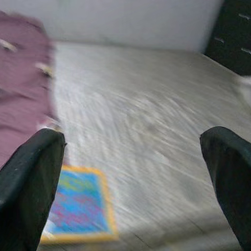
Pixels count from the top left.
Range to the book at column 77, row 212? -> Looks like 43.1 cm.
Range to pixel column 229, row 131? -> Looks like 9.1 cm.
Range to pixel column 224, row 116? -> Looks like 92.3 cm.
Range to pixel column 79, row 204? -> Looks like 44.8 cm.
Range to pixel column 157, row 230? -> Looks like 45.8 cm.
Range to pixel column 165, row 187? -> Looks like 55.0 cm.
